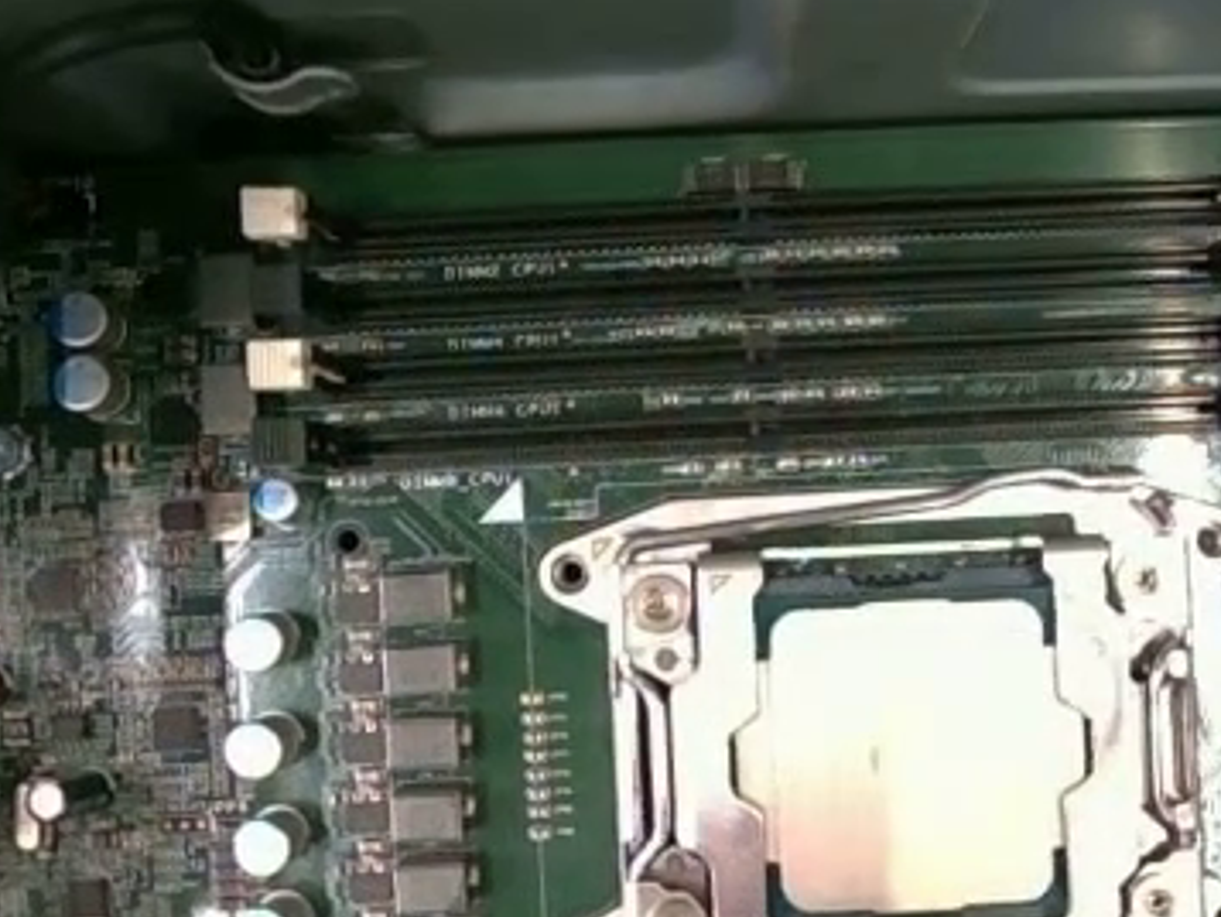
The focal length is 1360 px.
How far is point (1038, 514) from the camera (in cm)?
19.6
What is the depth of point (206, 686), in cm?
19.6
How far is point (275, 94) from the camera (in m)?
0.176
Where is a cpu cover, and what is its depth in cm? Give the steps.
Pixel: (689, 751)
Edges: (617, 768), (1197, 727)
Size in pixels = √((1197 - 617)² + (768 - 727)²) = 581 px
Real size ≈ 8.3 cm
Depth = focal length × real size / size in pixels = 1360 × 8.3 / 581 = 19.4 cm
